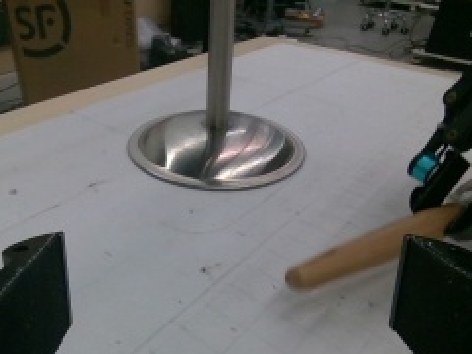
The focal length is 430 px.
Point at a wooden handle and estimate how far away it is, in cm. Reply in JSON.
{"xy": [372, 250], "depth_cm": 21.9}
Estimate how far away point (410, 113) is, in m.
0.44
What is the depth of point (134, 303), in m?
0.22
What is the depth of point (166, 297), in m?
0.23
